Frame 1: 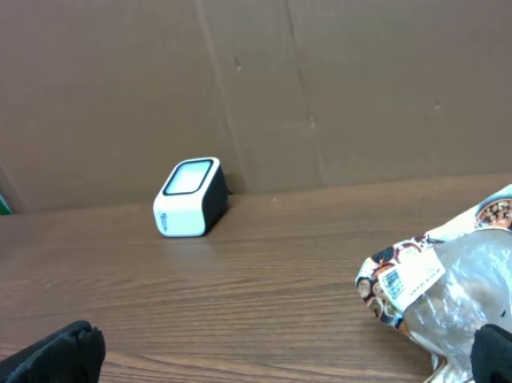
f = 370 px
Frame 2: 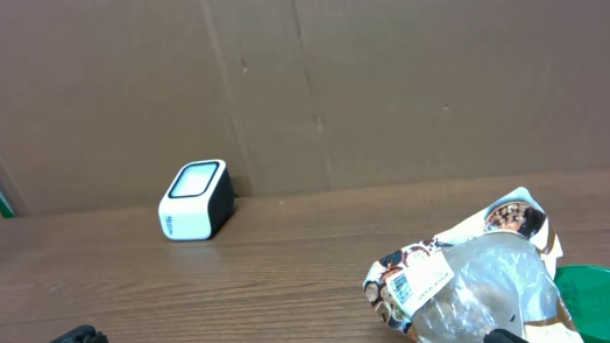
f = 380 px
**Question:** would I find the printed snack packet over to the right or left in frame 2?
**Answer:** right

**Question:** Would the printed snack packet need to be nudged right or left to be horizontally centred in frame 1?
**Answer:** left

